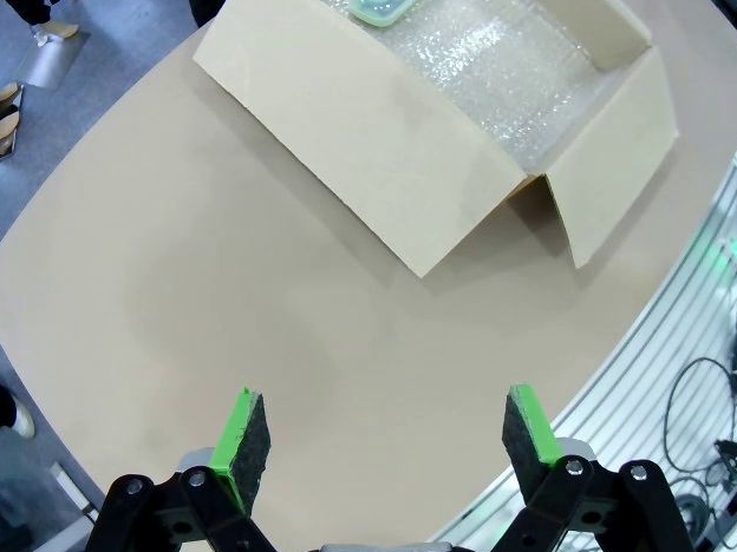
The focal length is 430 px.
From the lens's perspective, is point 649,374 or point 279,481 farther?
point 649,374

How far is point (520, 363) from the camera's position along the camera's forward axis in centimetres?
40.2

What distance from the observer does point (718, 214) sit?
57.2 cm

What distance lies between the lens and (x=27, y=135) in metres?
1.42

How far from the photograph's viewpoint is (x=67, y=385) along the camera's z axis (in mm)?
386

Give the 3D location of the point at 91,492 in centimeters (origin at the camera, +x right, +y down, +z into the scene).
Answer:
(-107.2, 83.5, 125.7)

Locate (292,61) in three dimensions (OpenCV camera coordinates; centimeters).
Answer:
(-7.0, -19.7, 35.7)

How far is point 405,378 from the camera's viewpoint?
39.8 centimetres

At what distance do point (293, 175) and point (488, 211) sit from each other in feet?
0.64

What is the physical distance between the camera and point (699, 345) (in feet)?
1.81

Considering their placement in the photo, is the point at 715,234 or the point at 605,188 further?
the point at 715,234

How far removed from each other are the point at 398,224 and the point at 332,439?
0.21 metres

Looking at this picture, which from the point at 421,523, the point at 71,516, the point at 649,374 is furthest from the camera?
the point at 71,516

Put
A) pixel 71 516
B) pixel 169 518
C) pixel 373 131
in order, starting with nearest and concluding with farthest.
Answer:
pixel 169 518
pixel 373 131
pixel 71 516

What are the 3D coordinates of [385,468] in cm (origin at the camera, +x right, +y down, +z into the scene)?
(1.7, 18.8, 38.9)

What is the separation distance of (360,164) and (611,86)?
0.878 feet

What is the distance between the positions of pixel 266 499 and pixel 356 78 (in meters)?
0.41

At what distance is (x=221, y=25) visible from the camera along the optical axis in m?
0.37

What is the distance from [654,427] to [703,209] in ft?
1.12

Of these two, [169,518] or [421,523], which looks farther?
[421,523]

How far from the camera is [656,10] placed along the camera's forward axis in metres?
0.46

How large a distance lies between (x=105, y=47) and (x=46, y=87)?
348 mm

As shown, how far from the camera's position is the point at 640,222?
42.0 cm
